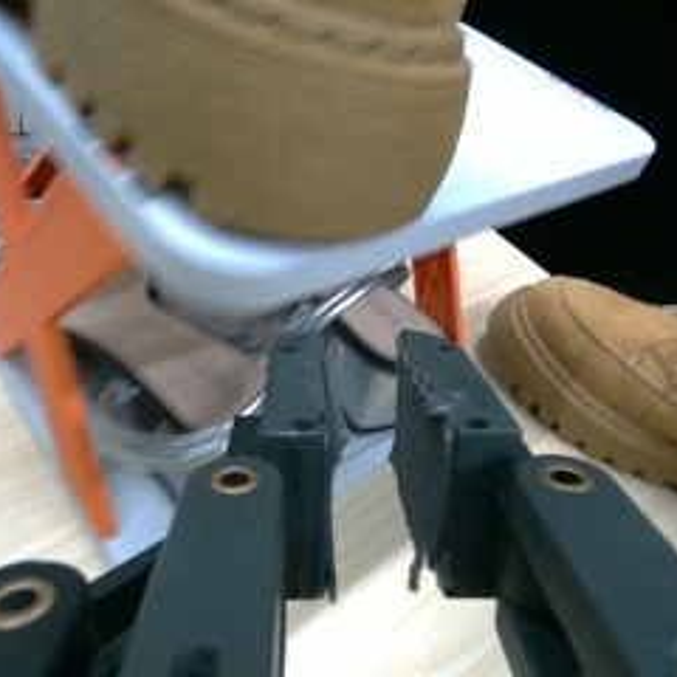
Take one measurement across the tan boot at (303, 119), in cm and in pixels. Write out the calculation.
Physical size ≈ 8.7 cm
Endpoints: (94, 119), (461, 119)
Apparent size = 461 - 94 = 367 px
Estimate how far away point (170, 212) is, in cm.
13.8
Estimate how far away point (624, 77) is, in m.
0.900
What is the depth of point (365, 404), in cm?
30.6
